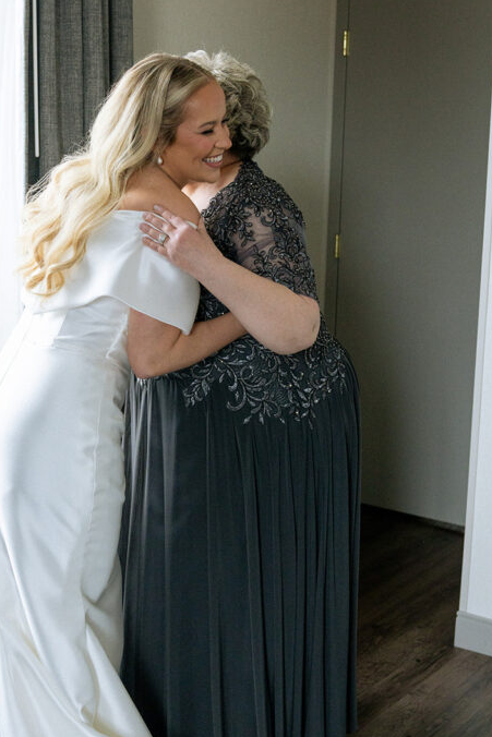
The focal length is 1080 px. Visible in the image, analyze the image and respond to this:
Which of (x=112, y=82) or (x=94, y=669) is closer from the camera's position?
(x=94, y=669)

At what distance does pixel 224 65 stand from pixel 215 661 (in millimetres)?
1272

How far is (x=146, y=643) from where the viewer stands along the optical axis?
2317 mm

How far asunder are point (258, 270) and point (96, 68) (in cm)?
117

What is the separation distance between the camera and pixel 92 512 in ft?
7.04

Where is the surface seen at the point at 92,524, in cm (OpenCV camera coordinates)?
(-31, 31, 215)

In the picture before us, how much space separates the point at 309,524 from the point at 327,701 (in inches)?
16.7

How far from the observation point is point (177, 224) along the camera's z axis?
6.77ft

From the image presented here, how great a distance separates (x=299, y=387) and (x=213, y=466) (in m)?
0.25

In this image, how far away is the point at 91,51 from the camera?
10.00ft

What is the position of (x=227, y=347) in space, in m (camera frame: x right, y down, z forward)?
(-0.04, -0.04, 2.26)

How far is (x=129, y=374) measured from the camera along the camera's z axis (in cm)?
229

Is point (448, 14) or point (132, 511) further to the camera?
point (448, 14)

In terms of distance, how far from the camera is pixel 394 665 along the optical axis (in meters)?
3.18

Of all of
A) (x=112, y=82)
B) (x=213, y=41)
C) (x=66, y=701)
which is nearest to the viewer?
(x=66, y=701)

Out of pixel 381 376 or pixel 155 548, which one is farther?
pixel 381 376

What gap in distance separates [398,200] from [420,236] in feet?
0.57

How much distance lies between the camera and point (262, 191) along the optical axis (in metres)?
2.28

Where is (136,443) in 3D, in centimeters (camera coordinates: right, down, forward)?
(-24, 16, 234)

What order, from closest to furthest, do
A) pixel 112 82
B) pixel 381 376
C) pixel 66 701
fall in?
1. pixel 66 701
2. pixel 112 82
3. pixel 381 376

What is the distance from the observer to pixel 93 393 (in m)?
2.16

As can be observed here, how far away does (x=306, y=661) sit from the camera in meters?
2.41

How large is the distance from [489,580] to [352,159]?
1929 mm
